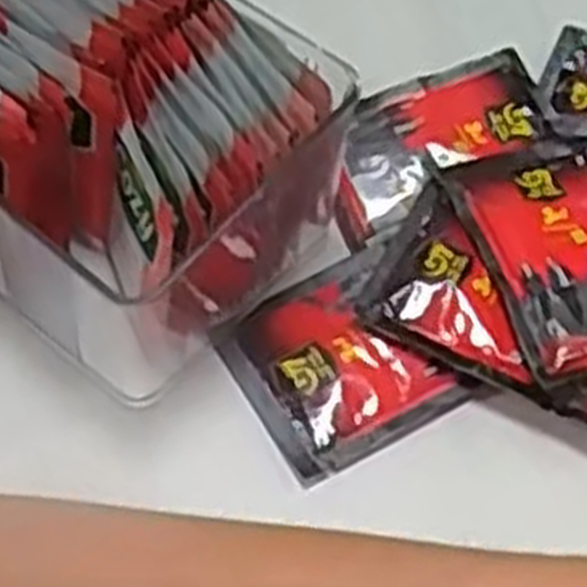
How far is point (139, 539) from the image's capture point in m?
0.283

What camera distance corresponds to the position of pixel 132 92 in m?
0.389

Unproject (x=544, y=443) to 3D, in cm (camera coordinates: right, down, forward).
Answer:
(8.4, 5.0, 41.4)

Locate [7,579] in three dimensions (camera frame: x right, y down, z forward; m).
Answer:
(-0.064, 0.064, 0.276)

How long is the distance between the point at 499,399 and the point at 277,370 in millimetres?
77

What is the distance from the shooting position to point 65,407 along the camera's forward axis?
41.9 cm

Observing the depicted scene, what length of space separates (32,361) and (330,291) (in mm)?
107

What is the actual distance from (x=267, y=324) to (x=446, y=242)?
0.230ft

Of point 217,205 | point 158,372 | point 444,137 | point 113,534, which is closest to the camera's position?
point 113,534

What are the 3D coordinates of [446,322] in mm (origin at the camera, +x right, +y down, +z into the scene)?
(53, 10, 423)

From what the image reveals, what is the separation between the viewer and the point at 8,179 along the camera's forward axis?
392mm

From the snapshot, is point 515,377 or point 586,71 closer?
point 515,377

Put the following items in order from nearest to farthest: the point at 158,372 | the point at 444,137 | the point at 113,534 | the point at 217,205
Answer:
1. the point at 113,534
2. the point at 217,205
3. the point at 158,372
4. the point at 444,137

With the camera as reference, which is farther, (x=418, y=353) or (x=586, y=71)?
(x=586, y=71)

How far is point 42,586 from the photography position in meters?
0.274

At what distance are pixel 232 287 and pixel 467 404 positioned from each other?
90mm

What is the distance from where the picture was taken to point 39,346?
0.421 metres

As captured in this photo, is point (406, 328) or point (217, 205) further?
point (406, 328)

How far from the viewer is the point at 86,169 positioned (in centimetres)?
40.5

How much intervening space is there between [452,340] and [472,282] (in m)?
0.022

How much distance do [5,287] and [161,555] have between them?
171 mm

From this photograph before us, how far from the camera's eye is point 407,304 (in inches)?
16.74

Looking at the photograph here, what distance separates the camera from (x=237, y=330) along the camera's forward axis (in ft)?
1.411
